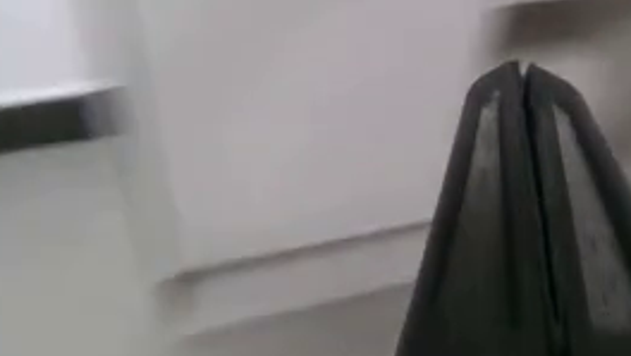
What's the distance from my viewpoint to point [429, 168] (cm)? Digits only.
56.7
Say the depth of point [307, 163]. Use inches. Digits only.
20.7
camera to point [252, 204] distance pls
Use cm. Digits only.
53.6
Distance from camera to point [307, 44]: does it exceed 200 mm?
Yep.
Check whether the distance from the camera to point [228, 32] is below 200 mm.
Nope.
